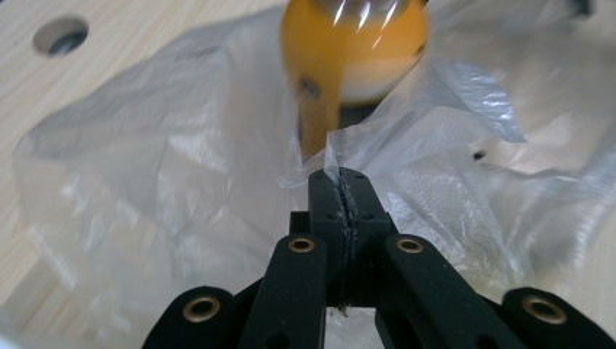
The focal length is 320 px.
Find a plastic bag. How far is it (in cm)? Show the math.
Pixel: (163, 170)
Endpoints: (23, 203), (548, 131)
Apparent size = sqrt((548 - 23)^2 + (203 - 131)^2) = 530 px
Real size ≈ 39.4 cm
Depth = focal length * real size / apparent size = 320 * 39.4 / 530 = 23.8 cm
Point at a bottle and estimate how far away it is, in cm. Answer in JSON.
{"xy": [352, 39], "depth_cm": 10.5}
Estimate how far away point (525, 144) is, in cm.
23.7
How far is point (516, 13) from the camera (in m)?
0.278
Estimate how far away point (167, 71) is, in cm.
27.0
